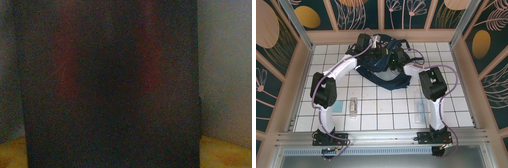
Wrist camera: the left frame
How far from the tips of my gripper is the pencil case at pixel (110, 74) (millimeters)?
48 millimetres.
